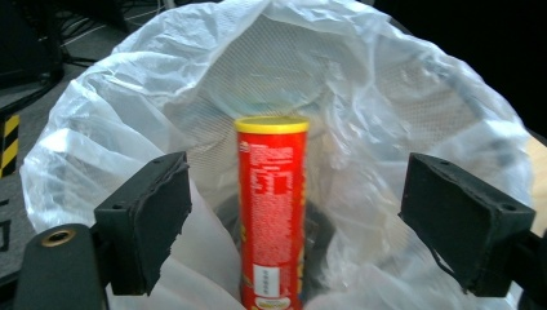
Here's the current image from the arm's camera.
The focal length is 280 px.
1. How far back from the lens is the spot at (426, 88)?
approx. 184 mm
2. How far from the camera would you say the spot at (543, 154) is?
approx. 490 mm
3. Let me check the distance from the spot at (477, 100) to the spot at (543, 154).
approx. 484 mm
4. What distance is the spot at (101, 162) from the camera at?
approx. 144 mm
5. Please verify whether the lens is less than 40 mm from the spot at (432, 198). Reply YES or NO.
NO
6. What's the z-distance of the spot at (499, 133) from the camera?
approx. 149 mm
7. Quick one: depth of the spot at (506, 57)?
approx. 524 mm
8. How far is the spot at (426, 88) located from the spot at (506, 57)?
approx. 500 mm
